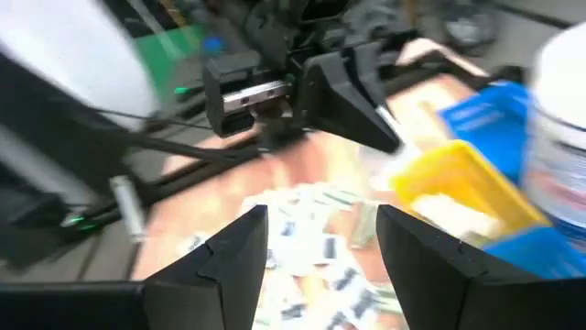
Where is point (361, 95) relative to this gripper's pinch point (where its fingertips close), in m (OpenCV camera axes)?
(0.031, -0.065, 0.090)

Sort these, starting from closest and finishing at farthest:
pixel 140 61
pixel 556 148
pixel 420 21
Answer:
1. pixel 556 148
2. pixel 420 21
3. pixel 140 61

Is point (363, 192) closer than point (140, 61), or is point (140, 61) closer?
point (363, 192)

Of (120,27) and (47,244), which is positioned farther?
(120,27)

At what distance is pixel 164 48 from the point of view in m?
3.126

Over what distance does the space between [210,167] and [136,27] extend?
10.372 ft

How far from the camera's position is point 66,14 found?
101.68 inches

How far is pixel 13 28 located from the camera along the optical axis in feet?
7.342

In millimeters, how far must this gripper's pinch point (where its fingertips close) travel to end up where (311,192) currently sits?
415

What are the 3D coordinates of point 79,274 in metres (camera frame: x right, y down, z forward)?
(-0.478, 0.238, 0.637)

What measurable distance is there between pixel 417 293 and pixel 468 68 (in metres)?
0.618

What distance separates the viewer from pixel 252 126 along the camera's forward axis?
22.1 centimetres

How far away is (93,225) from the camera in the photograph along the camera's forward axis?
0.742 metres

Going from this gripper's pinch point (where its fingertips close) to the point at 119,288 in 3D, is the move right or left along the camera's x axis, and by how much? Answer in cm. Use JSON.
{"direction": "left", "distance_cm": 3.2}

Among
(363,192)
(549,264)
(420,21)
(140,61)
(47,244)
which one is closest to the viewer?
(549,264)

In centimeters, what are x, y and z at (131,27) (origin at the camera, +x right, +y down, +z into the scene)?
(-175.4, -143.2, 307.1)

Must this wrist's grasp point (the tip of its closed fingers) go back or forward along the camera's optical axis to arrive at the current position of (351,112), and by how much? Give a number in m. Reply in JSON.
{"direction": "forward", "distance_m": 0.089}

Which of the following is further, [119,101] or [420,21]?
[119,101]

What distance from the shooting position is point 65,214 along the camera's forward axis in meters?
0.732

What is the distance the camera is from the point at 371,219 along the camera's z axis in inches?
17.19

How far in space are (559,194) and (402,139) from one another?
178mm

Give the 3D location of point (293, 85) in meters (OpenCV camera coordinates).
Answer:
(-0.004, -0.055, 0.205)

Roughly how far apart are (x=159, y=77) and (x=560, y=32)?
351.2 centimetres

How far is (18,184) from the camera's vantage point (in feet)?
2.178

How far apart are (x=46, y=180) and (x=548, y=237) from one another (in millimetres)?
888

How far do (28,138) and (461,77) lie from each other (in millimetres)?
843

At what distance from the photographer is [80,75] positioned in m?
2.633
